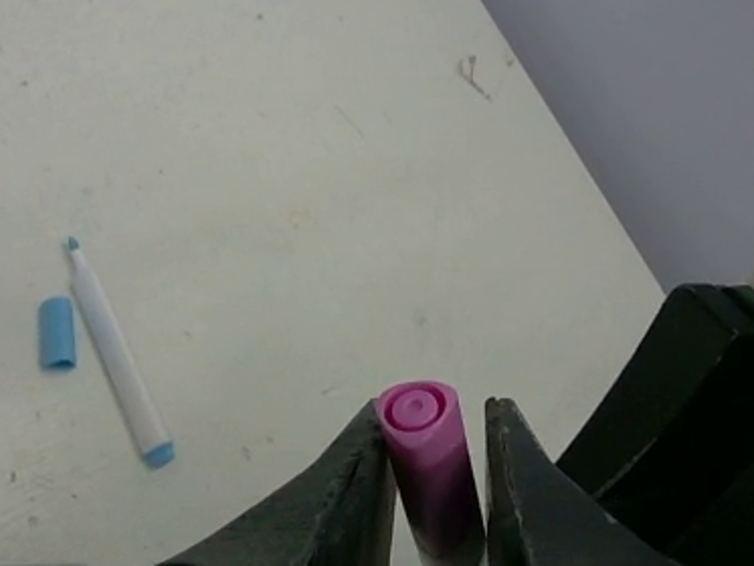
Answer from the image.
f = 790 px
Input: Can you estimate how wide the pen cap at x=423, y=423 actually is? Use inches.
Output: 0.4 inches, roughly.
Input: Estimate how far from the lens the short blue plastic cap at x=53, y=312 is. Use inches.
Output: Maybe 13.4 inches.
